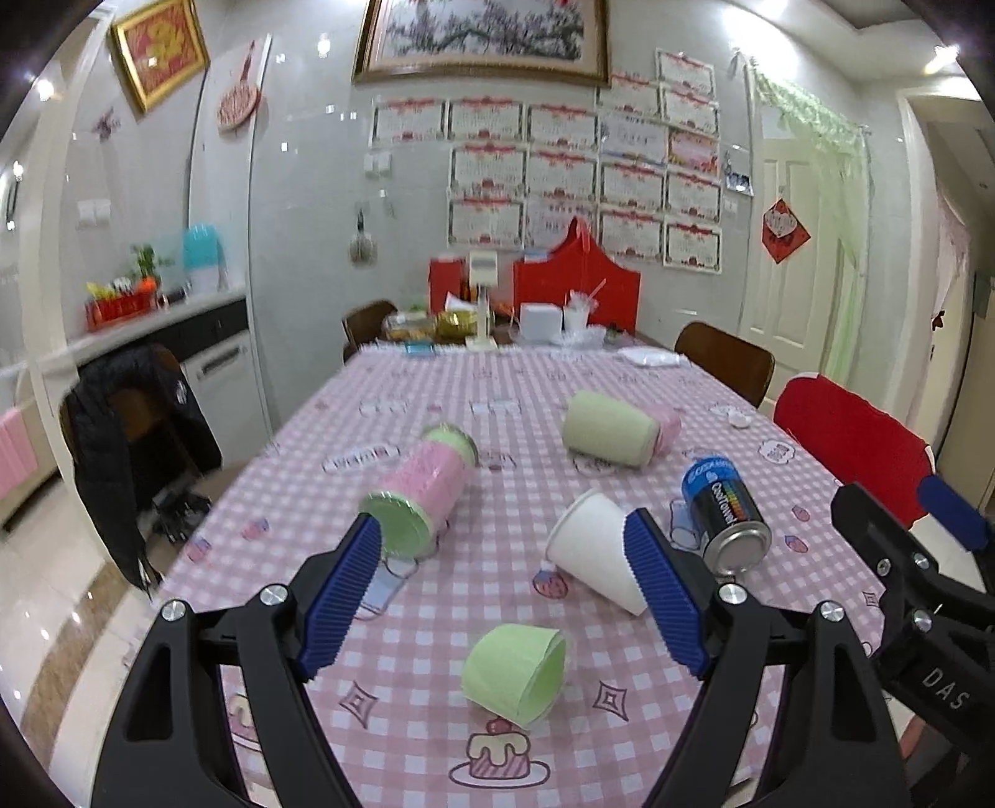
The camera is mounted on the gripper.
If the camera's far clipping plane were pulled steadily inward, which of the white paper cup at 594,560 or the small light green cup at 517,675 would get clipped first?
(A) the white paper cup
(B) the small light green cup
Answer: (A) the white paper cup
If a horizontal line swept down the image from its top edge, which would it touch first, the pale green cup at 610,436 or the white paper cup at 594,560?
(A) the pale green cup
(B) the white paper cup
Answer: (A) the pale green cup
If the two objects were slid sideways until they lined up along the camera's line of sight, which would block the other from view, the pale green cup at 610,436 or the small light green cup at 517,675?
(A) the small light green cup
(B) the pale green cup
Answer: (A) the small light green cup
